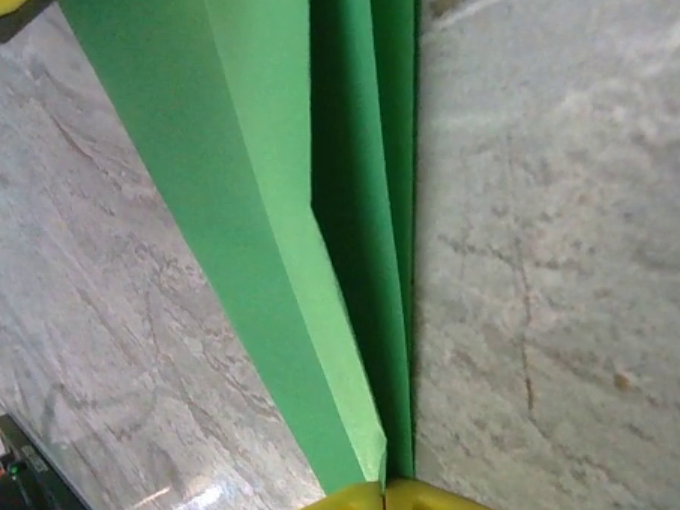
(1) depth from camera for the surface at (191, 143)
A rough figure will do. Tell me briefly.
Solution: Estimated at 11 centimeters.
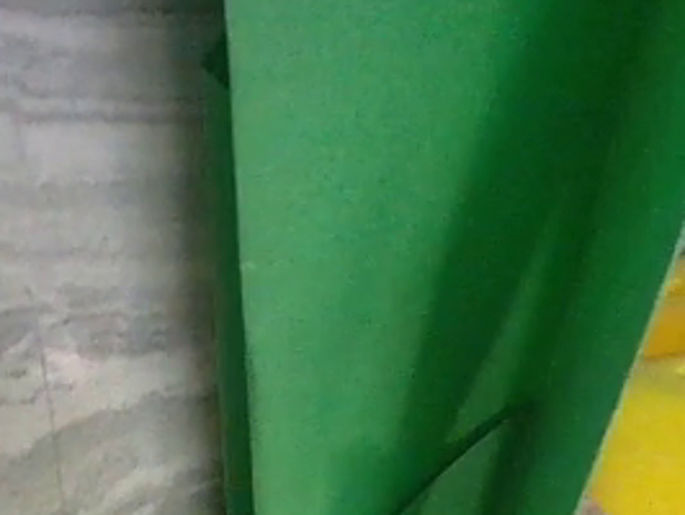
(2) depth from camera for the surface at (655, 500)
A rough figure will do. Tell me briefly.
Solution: Estimated at 11 centimeters.
